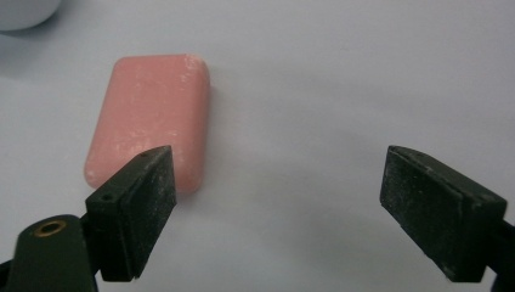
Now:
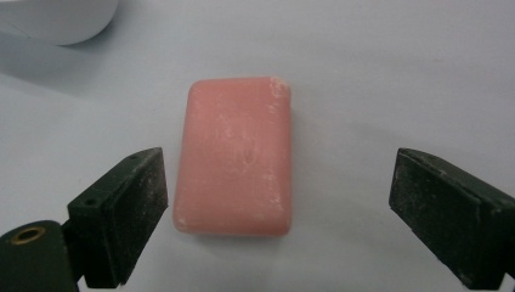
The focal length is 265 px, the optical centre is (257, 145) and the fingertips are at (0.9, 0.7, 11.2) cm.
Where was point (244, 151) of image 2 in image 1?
[154, 113]
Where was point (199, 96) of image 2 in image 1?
[121, 69]
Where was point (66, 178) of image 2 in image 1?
out of view
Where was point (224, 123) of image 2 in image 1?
[139, 90]
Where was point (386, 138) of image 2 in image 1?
[299, 111]
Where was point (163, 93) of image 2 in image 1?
[99, 75]
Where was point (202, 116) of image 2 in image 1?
[121, 85]
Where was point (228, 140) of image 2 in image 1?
[142, 104]
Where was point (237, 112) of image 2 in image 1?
[152, 81]
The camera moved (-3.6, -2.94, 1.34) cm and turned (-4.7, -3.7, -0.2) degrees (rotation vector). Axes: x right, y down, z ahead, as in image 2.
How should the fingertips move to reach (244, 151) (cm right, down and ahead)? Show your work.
Match in image 1: (154, 113)
Lens distortion: small
With the camera's turn undone = (154, 113) rotated by (4.7, 3.7, 0.2) degrees = (172, 91)
Shift in x = 172 - 244 = -72 px
Pixels from centre = 172 - 257 = -85 px
Depth = (focal length * move right - pixels from centre * move ahead) / shift = (265 * (-3.6) - (-85) * 1.34) / (-72) = (-954 - (-113.9)) / (-72) = -840.1 / (-72) = 11.7 cm
Right of the camera = (x - centre x) * depth / focal length = (244 - 257) * 11.7 / 265 = -0.6 cm
Down from the camera = (y - centre y) * depth / focal length = (151 - 145) * 11.7 / 265 = 0.3 cm
Offset = (right, down, depth) - fingertips = (-0.6, 0.3, 11.7) - (0.9, 0.7, 11.2) = (-1.5, -0.4, 0.5) cm
Would closing now pinch that exact spot? maybe
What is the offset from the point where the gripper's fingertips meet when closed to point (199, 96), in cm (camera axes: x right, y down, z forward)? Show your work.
Match in image 1: (121, 69)
Lens distortion: small
With the camera's turn undone = (121, 69) rotated by (4.7, 3.7, 0.2) degrees = (139, 47)
Shift in x = 139 - 199 = -60 px
Pixels from centre = 139 - 257 = -118 px
Depth = (focal length * move right - pixels from centre * move ahead) / shift = (265 * (-3.6) - (-118) * 1.34) / (-60) = (-954 - (-158.12)) / (-60) = -795.88 / (-60) = 13.3 cm
Right of the camera = (x - centre x) * depth / focal length = (199 - 257) * 13.3 / 265 = -2.9 cm
Down from the camera = (y - centre y) * depth / focal length = (96 - 145) * 13.3 / 265 = -2.5 cm
Offset = (right, down, depth) - fingertips = (-2.9, -2.5, 13.3) - (0.9, 0.7, 11.2) = (-3.8, -3.2, 2.1) cm
Would closing now pinch that exact spot? no
